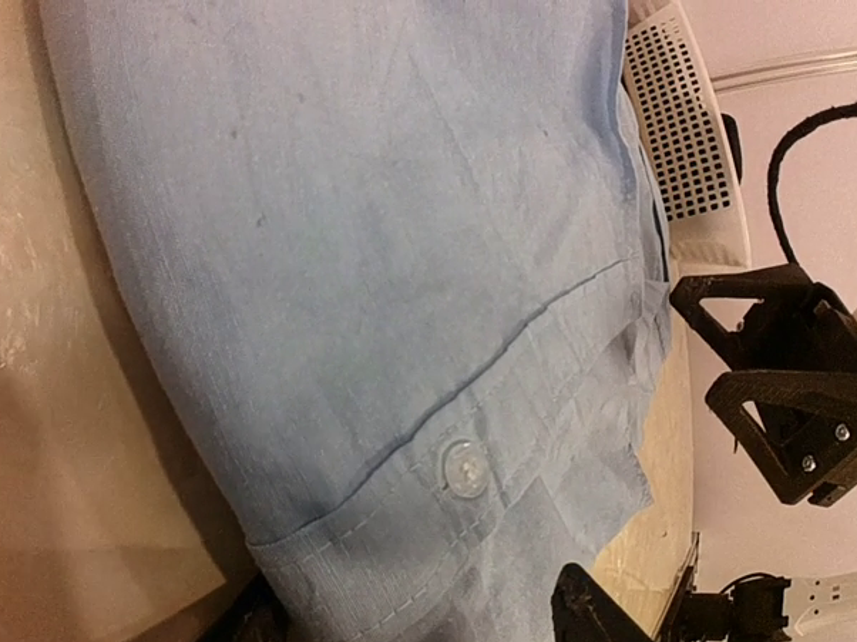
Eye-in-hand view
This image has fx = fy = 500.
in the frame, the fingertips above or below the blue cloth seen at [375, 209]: below
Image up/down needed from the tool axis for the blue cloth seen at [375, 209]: up
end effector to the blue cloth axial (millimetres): 64
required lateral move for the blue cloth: left
